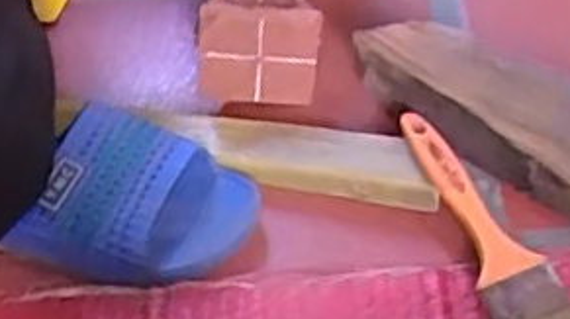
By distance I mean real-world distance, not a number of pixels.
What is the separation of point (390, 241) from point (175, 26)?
242 mm

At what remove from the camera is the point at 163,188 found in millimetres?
638

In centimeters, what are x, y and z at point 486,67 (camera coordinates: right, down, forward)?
(11.7, -5.4, 63.5)

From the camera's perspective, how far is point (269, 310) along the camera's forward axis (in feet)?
1.948

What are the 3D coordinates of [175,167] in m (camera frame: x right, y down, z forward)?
(-0.063, 0.005, 0.646)

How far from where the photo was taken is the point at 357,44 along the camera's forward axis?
65.4 cm

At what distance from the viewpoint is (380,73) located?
672 millimetres

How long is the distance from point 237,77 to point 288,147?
0.202 feet

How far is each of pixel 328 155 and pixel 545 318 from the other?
0.164 meters

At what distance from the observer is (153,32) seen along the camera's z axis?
0.775 meters

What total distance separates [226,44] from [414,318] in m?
0.204

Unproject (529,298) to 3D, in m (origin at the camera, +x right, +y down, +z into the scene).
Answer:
(0.128, 0.073, 0.571)

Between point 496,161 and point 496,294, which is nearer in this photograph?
point 496,294

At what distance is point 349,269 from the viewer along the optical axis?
0.614m

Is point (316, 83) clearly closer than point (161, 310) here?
No

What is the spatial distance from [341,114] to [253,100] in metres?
0.056

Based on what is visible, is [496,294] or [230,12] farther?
[230,12]

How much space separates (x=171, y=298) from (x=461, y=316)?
15.7 cm

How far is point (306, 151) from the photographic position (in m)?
0.652

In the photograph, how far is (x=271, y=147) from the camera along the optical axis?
661mm

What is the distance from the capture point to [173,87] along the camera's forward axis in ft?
2.356
